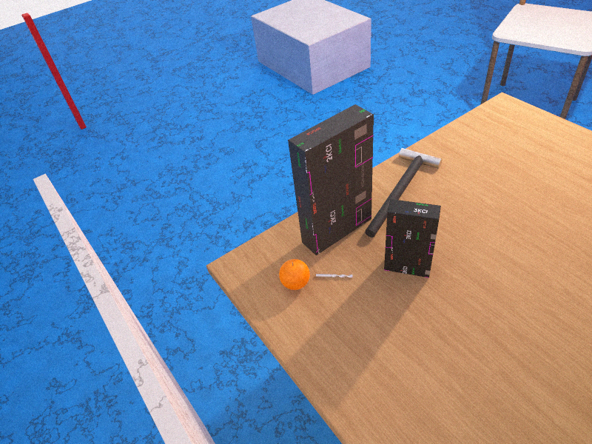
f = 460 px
Query: For this photo, is the spot at 165,214 or the hammer seen at 402,185 closer to the camera?
Result: the hammer seen at 402,185
Query: How far would I have to move to get from the hammer seen at 402,185 to the box seen at 333,177 in a straight line? Measure in centimetres.
Result: approx. 28.8 centimeters
Query: I'd like to know which is nearer the camera: the spot at 77,399 or the box seen at 333,177.
Result: the box seen at 333,177
Query: From this vantage point, how far off is the spot at 345,209? Measure in centimetres.
Result: approx. 102.7 centimeters
Query: Find the depth of the spot at 297,49. Measure in centimetres.
Result: approx. 274.3 centimeters
